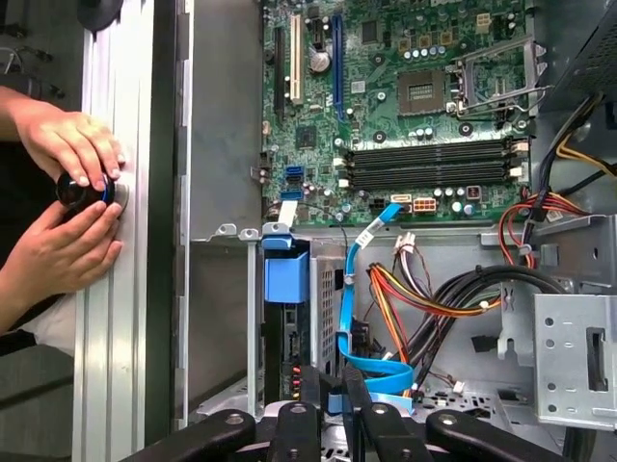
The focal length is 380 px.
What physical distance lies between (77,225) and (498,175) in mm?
433

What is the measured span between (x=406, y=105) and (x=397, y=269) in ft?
0.49

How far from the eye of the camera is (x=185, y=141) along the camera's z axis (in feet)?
0.80

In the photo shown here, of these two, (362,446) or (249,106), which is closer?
(362,446)

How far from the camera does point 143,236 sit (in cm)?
45.9

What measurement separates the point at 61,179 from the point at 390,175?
0.37m

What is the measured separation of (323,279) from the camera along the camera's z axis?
0.25m

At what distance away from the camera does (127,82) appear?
1.555ft

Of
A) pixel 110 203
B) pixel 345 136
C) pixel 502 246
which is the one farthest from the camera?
pixel 110 203

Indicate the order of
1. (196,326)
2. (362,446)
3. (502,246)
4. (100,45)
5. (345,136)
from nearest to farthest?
(362,446) → (196,326) → (502,246) → (345,136) → (100,45)

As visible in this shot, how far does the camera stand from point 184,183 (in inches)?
9.48

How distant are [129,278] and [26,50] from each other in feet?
5.83

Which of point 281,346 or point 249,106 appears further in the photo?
point 249,106

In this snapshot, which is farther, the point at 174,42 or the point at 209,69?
the point at 209,69

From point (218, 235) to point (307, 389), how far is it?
134mm

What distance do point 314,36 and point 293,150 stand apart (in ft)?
0.37

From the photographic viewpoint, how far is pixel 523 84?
0.32 m

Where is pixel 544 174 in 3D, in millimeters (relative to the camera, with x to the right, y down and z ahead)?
(187, -49, 300)

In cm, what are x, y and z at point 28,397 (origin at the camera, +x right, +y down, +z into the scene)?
(-106.3, 61.5, 143.1)

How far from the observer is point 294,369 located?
0.22 meters

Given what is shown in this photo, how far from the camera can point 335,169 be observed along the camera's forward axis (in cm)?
36.6

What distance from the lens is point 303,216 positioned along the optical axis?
0.37 metres

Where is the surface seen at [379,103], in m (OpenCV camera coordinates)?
(0.066, -0.125, 0.357)
